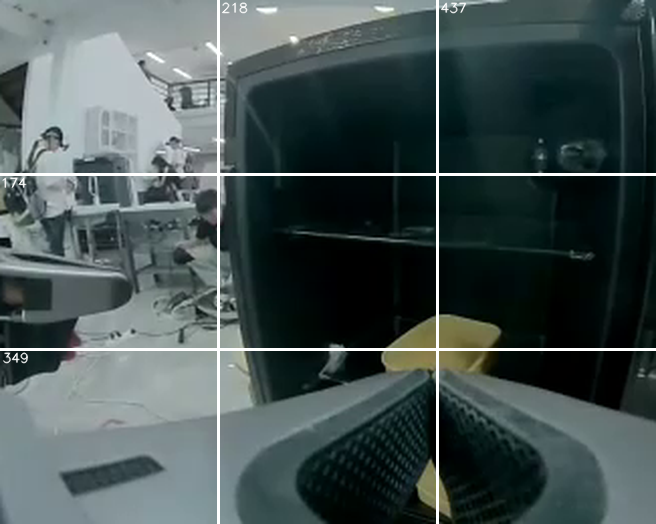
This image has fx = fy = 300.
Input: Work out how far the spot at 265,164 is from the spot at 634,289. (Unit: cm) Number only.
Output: 31.3
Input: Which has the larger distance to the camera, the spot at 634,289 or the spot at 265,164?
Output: spot at 265,164
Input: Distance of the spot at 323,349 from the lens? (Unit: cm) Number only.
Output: 40.2
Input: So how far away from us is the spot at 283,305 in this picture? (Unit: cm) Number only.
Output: 34.3
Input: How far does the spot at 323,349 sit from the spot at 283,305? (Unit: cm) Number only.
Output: 9.8
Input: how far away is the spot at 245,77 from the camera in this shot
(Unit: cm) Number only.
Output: 25.2
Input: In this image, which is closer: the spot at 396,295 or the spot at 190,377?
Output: spot at 396,295
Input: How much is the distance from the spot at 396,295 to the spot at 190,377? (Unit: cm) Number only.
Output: 139.3
